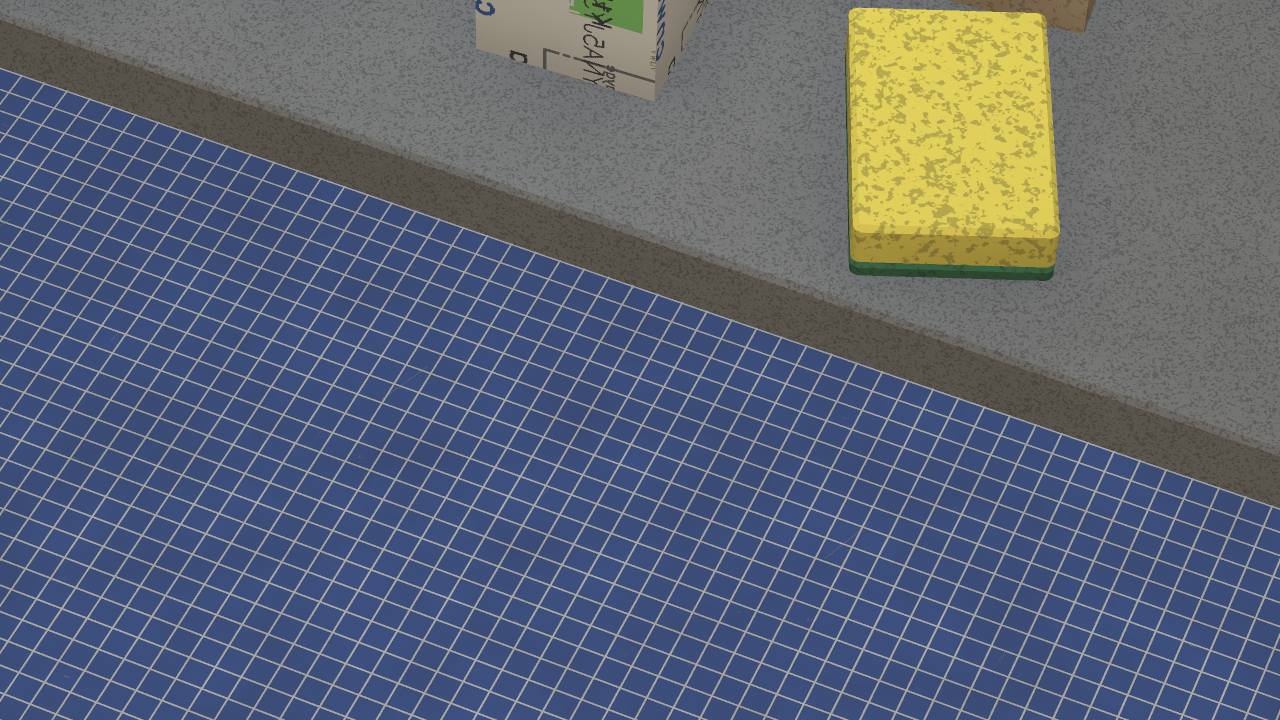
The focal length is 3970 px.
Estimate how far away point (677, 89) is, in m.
1.44
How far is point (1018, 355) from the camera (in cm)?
136.3
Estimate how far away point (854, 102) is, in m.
1.41
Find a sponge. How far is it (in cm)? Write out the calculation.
Location: (950, 145)
Edge pixels: (847, 144), (1053, 144)
Span in the image = 1053 - 847 = 206 px
True span ≈ 7.2 cm
Depth = focal length · true span / span in the image = 3970 · 7.2 / 206 = 138.8 cm
